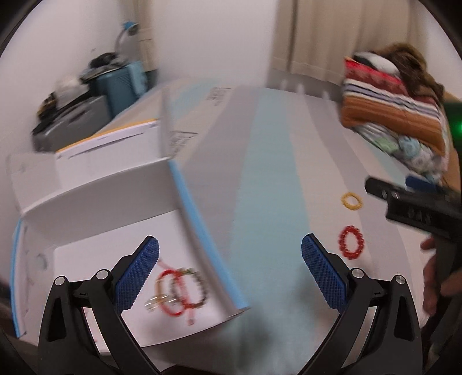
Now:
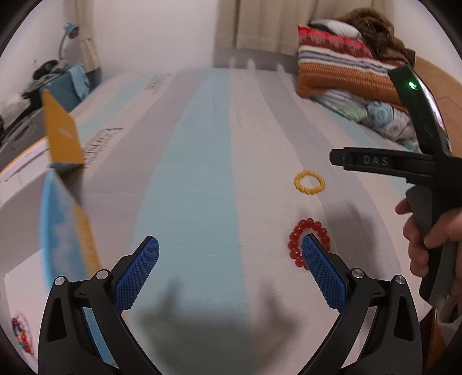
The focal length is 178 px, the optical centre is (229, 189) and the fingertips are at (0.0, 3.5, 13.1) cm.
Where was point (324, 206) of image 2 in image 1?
[361, 220]
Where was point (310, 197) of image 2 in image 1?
[352, 212]
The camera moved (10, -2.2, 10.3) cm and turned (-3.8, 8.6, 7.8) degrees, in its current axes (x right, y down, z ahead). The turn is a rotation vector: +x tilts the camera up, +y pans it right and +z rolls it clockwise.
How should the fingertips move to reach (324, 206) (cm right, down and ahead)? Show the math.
In image 1: (361, 220)
Lens distortion: too large to triangulate
Depth ≈ 27.9 cm
Right of the camera ≈ 16.5 cm
Down from the camera ≈ 2.9 cm
Offset = (right, down, depth) − fingertips = (16.5, 2.9, 27.9) − (0.0, 3.5, 13.1) = (16.5, -0.6, 14.8) cm
Between the fingers? no
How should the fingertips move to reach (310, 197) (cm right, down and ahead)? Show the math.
In image 1: (352, 212)
Lens distortion: too large to triangulate
Depth ≈ 29.2 cm
Right of the camera ≈ 14.3 cm
Down from the camera ≈ 1.3 cm
Offset = (right, down, depth) − fingertips = (14.3, 1.3, 29.2) − (0.0, 3.5, 13.1) = (14.3, -2.2, 16.1) cm
Between the fingers? no
